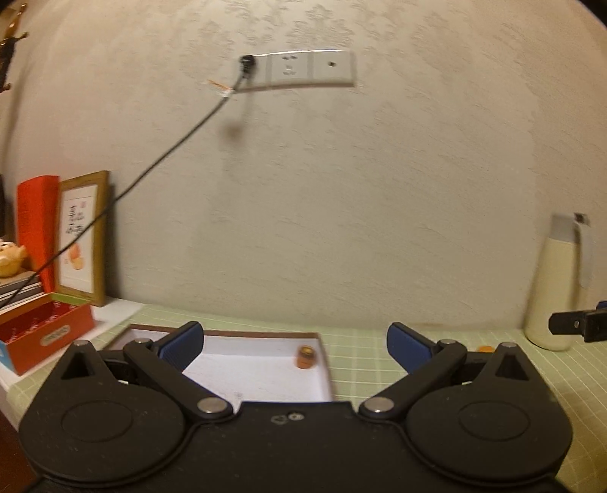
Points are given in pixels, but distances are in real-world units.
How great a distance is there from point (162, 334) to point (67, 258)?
0.50 m

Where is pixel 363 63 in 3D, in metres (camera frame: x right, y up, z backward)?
(0.136, 0.402, -0.473)

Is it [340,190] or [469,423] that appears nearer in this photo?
[469,423]

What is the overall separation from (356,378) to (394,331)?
0.30 meters

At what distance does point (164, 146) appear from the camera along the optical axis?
1.915 feet

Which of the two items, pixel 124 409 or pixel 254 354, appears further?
pixel 254 354

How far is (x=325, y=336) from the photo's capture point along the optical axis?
20.60 inches

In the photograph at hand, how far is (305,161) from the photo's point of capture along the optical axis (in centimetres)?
53.7

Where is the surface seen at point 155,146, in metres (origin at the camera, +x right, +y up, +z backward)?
(-0.347, 0.270, -0.588)

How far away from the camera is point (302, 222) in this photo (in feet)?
1.84

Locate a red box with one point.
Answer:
(46, 338)

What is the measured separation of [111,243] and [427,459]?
83.0 centimetres

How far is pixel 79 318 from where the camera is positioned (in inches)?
17.30

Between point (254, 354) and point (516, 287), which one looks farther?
point (516, 287)

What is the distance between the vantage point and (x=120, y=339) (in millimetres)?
390

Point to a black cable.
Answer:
(171,152)

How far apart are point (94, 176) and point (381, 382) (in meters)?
0.81

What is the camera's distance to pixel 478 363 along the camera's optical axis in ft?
0.27

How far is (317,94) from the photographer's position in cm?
50.5
